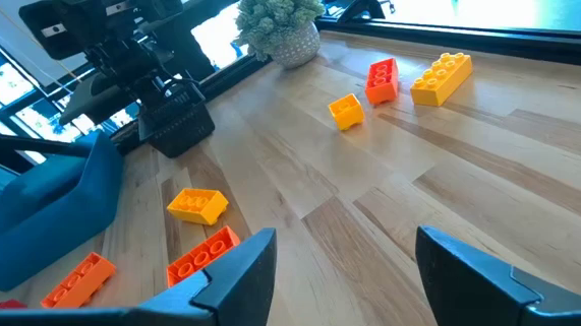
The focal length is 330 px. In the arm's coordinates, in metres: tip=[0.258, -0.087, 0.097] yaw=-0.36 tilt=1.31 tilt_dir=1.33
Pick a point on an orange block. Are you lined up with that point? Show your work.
Orange block: pixel (71, 294)
Spot straight below the gripper: below the image
Error right in the image ~ -0.319 m
Error up in the image ~ 0.117 m
Image right, in the arm's axes = (cos(yaw), sin(yaw)) = (cos(-0.36), sin(-0.36)) = (0.936, -0.352)
Image up, in the arm's axes = (-sin(yaw), cos(yaw)) = (0.352, 0.936)
Move = error right * image right + error up * image up = -0.319 * (0.936, -0.352) + 0.117 * (0.352, 0.936) = (-0.257, 0.222) m
New position = tip + move = (0.258, -0.087) + (-0.257, 0.222) = (0.001, 0.135) m
Distance to move = sqrt((-0.257)**2 + 0.222**2) = 0.340 m
Lined up (within 0.02 m)? 0.340 >= 0.02, so no
